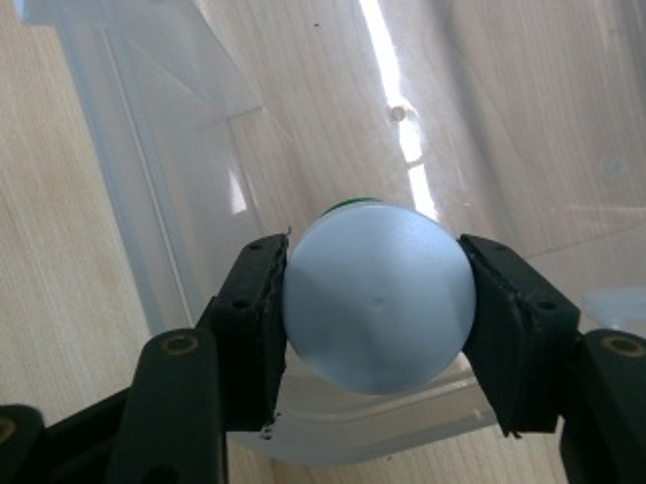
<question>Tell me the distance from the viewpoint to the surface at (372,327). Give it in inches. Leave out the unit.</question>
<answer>3.4</answer>
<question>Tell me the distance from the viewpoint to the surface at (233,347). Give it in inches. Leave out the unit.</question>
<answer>2.9</answer>
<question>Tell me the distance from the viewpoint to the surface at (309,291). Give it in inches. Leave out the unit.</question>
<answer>3.4</answer>
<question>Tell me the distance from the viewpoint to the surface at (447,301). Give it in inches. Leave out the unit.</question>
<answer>3.4</answer>
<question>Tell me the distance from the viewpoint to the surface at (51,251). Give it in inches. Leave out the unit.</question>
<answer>7.4</answer>
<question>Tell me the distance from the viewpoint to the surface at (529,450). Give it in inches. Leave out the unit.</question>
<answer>7.4</answer>
